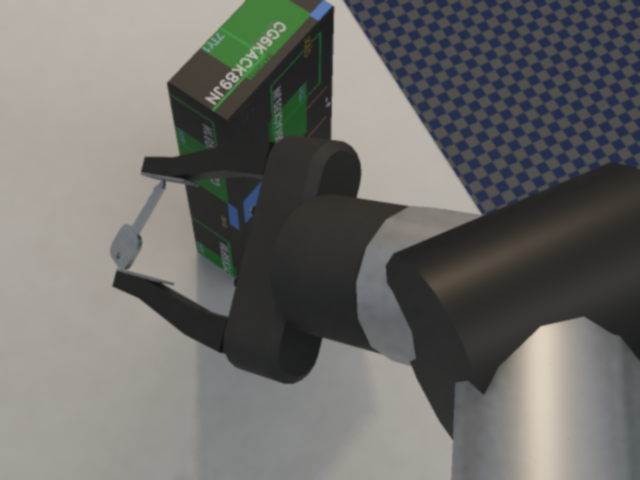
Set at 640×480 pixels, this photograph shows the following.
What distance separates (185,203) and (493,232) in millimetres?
423

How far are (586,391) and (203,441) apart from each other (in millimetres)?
398

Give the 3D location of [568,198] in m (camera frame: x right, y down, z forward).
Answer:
(0.090, -0.015, 0.466)

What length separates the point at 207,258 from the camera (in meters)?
0.832

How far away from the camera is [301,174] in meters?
0.574

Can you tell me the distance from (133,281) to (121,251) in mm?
27

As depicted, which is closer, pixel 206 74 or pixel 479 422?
pixel 479 422

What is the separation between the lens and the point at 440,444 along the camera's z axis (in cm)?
77.8

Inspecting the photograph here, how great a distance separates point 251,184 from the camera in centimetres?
73.0

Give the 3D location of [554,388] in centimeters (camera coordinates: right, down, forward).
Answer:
(7.7, 4.9, 42.1)

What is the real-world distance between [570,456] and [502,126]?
4.229 ft

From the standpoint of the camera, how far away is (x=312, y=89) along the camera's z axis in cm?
72.7

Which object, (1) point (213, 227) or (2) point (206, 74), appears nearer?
(2) point (206, 74)

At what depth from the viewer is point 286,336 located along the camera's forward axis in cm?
57.0

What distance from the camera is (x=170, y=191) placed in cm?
85.7

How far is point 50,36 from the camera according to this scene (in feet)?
2.998

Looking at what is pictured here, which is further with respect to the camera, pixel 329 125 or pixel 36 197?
pixel 36 197
